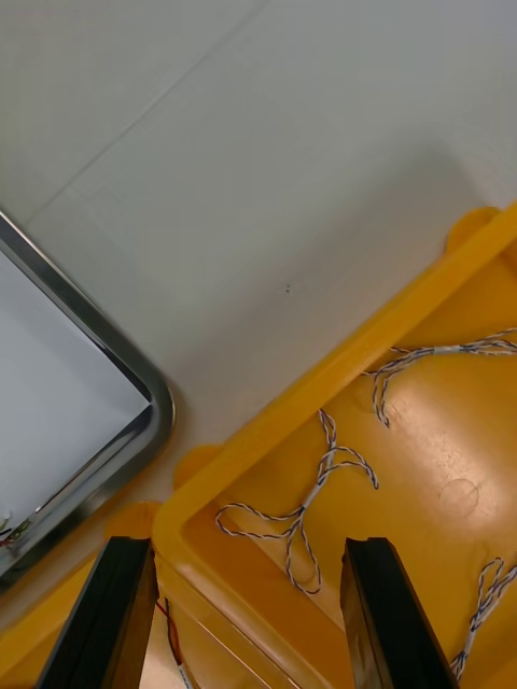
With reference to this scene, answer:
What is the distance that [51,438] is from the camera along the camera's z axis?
10.89 inches

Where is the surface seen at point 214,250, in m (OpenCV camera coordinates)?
(-0.022, -0.060, 0.274)

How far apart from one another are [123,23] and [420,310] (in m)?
0.240

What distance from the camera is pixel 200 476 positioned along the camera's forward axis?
0.225 m

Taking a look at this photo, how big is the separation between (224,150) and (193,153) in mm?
20

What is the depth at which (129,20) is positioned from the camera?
24.9 cm

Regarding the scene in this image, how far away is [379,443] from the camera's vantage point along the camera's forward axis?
0.303 m

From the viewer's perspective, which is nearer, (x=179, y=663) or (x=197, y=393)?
(x=197, y=393)

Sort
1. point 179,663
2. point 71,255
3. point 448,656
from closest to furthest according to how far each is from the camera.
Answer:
point 71,255
point 179,663
point 448,656

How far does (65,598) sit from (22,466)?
9.1cm

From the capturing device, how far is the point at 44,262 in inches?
9.52

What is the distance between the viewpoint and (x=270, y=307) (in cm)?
28.4

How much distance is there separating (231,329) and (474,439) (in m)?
0.197

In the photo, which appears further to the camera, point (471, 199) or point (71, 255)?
point (471, 199)

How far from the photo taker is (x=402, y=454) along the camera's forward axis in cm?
30.6

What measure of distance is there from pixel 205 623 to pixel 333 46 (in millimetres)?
355

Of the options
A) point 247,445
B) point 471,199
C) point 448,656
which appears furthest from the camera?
point 448,656

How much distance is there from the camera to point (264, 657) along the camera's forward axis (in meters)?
0.246

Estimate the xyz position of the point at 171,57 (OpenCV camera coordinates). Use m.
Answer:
(-0.047, -0.173, 0.254)

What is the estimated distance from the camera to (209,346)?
0.929 feet

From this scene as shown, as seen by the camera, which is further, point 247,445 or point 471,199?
point 471,199

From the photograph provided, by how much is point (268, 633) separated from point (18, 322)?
0.241 m

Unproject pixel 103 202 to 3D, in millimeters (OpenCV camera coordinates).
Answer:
(-90, -87, 262)
